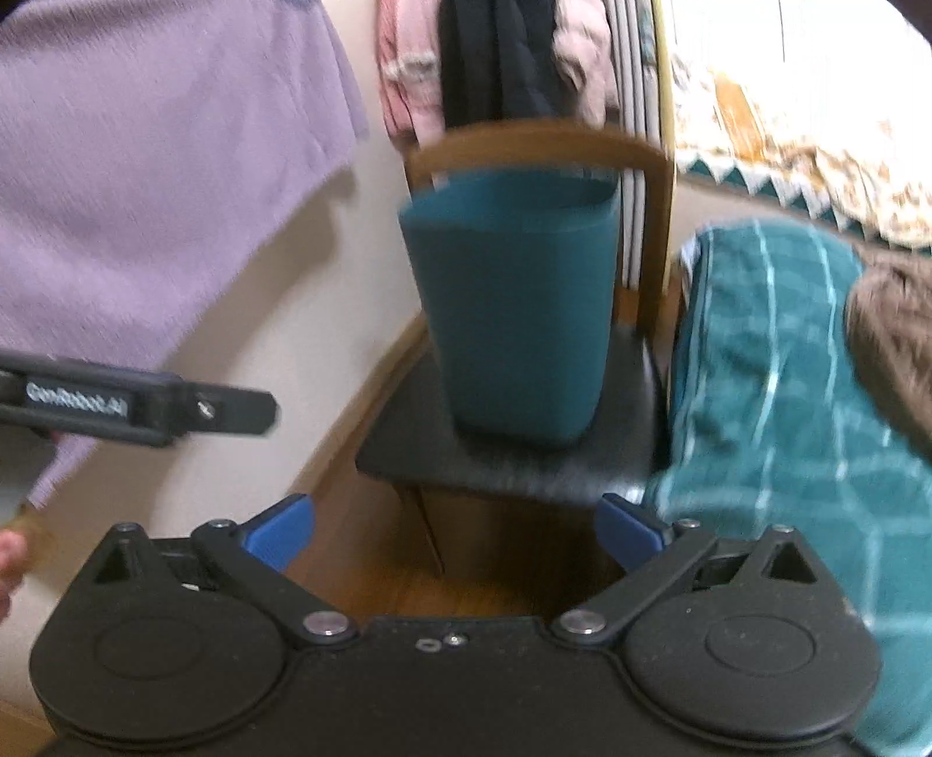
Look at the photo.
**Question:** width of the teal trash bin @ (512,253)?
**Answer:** Approx. 20.0 cm.

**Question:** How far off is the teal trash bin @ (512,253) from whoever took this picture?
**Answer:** Approx. 36.1 cm.

